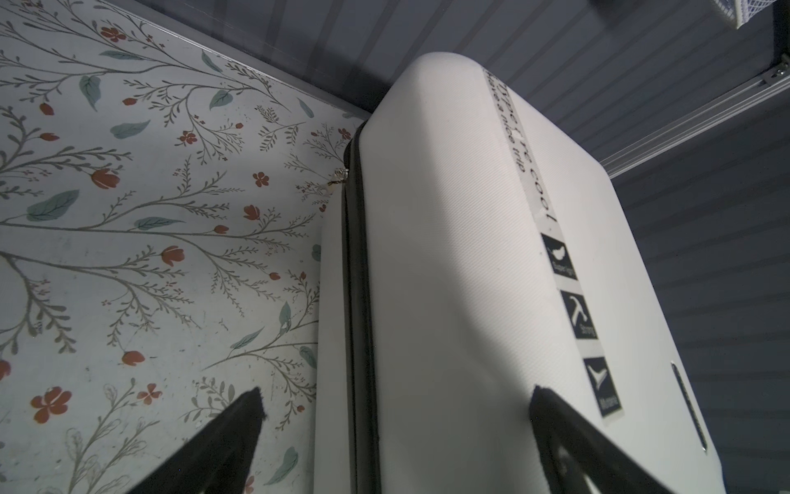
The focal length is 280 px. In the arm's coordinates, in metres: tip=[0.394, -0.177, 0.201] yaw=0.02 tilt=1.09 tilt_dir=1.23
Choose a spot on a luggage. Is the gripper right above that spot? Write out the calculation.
Luggage: pixel (503, 374)
Going straight down, the gripper lands at: (264, 412)
Gap right in the picture ≈ 0.031 m
Gap up in the picture ≈ 0.008 m
Picture right, in the arm's axes = (cos(yaw), sin(yaw)) = (cos(0.02), sin(0.02)) = (1.000, 0.020)
Picture up, in the arm's axes = (-sin(yaw), cos(yaw)) = (-0.020, 1.000)
Move = gap right × picture right + gap up × picture up = 0.031 × (1.000, 0.020) + 0.008 × (-0.020, 1.000) = (0.031, 0.009) m
Target = tip + move = (0.394, -0.177) + (0.031, 0.009) = (0.425, -0.168) m
Distance to move = √(0.031² + 0.009²) = 0.032 m
Lined up (within 0.02 m)? 0.032 ≥ 0.02, so no
